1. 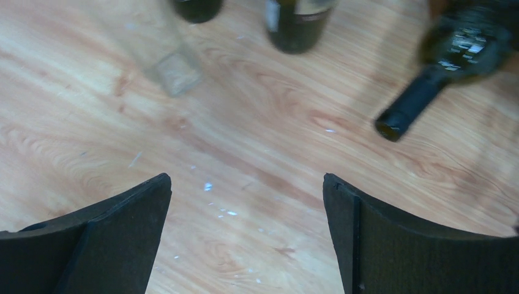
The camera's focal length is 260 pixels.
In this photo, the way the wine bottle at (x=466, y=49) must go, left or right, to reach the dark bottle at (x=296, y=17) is left.
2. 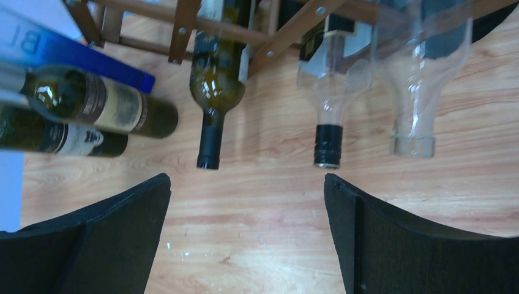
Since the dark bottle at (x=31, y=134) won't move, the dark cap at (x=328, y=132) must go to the left in the image to meet it.
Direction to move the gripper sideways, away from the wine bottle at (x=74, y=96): right.
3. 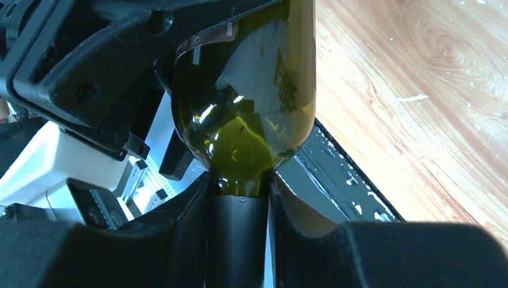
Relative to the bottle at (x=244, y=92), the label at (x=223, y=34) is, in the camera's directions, 9 millimetres left, 24 millimetres up and 2 millimetres back.
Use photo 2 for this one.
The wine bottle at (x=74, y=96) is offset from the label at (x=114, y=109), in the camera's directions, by 24 millimetres left, 10 millimetres up and 44 millimetres back.
